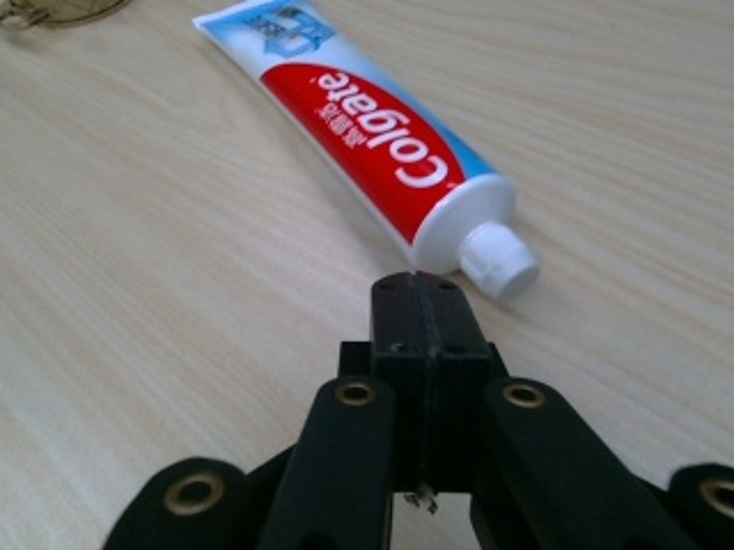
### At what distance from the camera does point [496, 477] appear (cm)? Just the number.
6.8

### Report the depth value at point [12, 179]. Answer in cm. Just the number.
20.7

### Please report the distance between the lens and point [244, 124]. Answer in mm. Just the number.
215

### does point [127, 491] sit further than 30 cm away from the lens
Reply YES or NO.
NO

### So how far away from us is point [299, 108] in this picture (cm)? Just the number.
18.2

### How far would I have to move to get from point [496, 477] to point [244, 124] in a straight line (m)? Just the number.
0.188

